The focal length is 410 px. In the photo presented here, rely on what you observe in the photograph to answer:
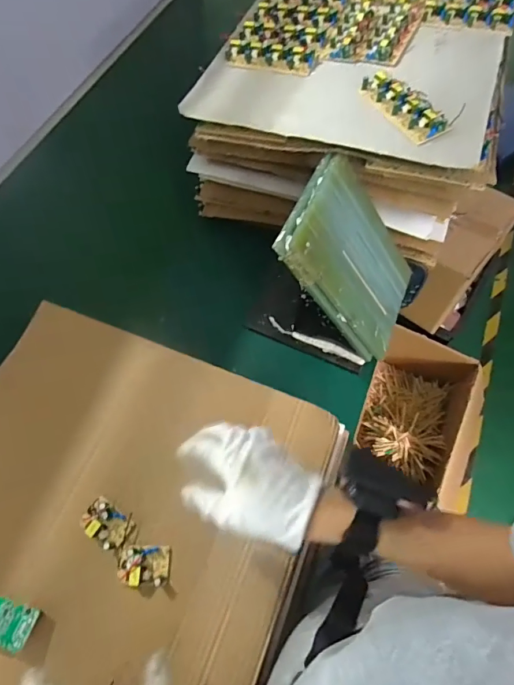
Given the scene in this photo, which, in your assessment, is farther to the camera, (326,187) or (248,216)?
(248,216)

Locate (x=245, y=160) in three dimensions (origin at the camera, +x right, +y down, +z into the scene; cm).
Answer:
(-1.7, -27.9, 63.2)

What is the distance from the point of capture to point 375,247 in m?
0.61

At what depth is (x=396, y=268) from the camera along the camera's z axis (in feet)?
2.15

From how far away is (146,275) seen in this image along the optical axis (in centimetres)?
81.0

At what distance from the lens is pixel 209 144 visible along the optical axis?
2.018 ft

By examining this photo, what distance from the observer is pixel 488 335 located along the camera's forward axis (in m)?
1.48

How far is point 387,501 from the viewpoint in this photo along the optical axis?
327 millimetres

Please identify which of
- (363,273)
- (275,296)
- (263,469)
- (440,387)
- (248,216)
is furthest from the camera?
(440,387)

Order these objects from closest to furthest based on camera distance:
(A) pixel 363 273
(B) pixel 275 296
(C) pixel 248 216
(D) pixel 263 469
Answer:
(D) pixel 263 469
(A) pixel 363 273
(B) pixel 275 296
(C) pixel 248 216

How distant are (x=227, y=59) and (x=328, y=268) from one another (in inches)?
15.47

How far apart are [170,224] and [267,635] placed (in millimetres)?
705

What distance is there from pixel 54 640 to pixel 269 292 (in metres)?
0.50

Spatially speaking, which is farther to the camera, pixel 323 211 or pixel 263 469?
pixel 323 211

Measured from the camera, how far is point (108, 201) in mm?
801

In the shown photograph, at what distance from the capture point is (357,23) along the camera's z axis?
64.6 cm

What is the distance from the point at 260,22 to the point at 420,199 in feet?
1.31

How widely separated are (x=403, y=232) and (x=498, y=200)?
629 mm

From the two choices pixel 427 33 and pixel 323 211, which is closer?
pixel 323 211

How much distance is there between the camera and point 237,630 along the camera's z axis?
16.03 inches

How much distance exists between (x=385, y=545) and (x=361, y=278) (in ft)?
1.18

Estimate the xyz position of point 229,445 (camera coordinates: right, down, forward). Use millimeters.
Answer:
(-24, 92, 369)

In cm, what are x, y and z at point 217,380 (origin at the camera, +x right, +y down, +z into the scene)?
(-4.8, 4.6, 49.7)
